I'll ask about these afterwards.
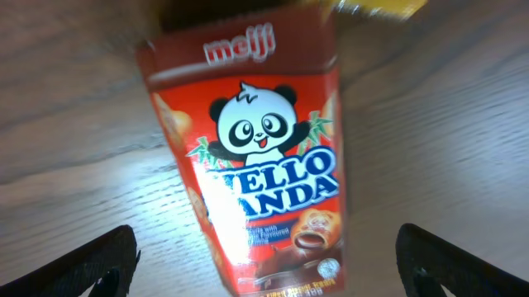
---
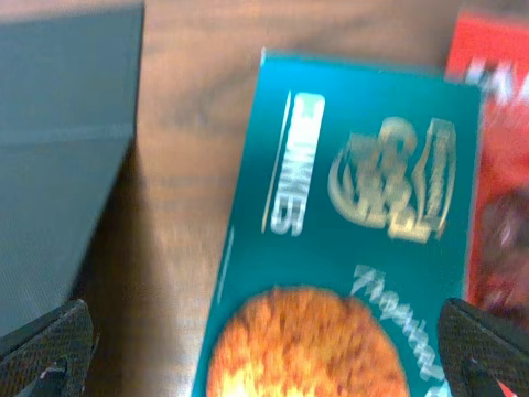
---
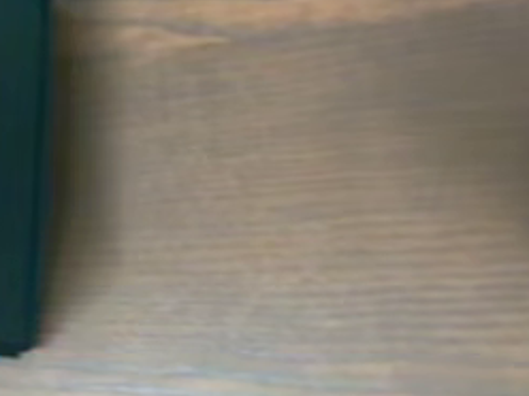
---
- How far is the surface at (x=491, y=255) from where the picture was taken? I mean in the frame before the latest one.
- 125 mm.
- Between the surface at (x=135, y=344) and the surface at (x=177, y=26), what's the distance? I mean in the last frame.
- 150 mm.
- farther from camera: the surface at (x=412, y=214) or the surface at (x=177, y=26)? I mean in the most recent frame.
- The surface at (x=177, y=26).
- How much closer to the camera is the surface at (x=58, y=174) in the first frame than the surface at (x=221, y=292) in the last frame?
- 152 mm.
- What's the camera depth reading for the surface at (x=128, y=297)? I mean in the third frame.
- 302 mm.
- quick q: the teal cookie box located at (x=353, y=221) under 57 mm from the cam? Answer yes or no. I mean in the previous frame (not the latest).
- No.
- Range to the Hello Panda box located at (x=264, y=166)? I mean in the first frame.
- 108 mm.
